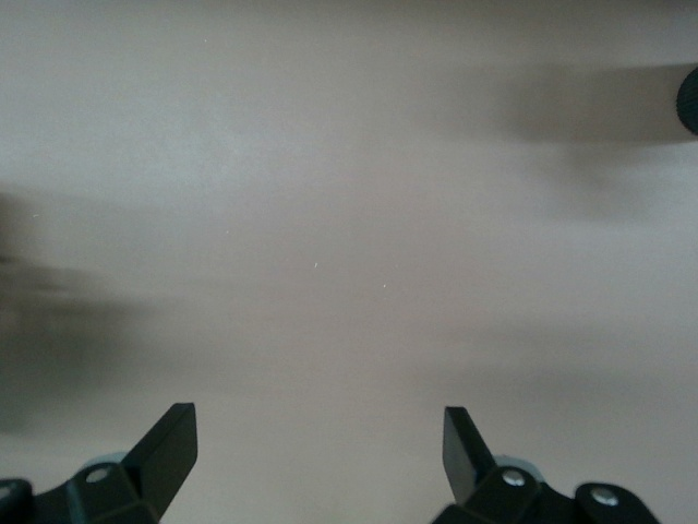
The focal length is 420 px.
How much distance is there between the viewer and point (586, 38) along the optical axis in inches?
20.88

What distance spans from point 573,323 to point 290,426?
42.1 centimetres

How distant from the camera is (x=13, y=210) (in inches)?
23.56

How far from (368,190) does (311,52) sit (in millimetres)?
194

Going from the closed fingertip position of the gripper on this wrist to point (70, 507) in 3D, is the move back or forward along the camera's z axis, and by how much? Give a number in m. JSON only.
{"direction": "back", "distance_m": 0.065}

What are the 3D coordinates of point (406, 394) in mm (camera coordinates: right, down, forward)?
(77, 185, 596)

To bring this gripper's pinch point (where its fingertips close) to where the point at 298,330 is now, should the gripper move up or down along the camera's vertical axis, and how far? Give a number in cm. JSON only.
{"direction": "down", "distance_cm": 3.4}

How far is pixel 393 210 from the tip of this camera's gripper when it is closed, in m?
0.43

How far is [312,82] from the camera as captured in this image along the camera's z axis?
0.56 m

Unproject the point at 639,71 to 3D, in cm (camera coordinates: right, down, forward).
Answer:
(36.6, -24.4, 53.1)

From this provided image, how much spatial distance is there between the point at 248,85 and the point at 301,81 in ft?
0.24

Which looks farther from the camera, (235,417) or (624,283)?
(235,417)

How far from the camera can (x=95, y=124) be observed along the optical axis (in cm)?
57.8

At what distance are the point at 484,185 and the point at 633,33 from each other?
0.850 ft

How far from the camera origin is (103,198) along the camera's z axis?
58.9 centimetres

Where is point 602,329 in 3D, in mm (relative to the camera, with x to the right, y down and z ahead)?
(341, 89, 570)

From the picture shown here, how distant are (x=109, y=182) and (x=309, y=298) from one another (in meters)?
0.32

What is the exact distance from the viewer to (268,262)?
1.922 ft

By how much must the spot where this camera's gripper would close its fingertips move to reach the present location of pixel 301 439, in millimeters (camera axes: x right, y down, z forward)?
(-62, 196, 449)

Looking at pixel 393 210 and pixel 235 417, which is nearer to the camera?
pixel 393 210

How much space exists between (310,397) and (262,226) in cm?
25.3

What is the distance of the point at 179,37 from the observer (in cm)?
55.9

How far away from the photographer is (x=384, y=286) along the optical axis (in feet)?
1.90

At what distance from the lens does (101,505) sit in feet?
0.32

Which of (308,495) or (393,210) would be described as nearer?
(393,210)
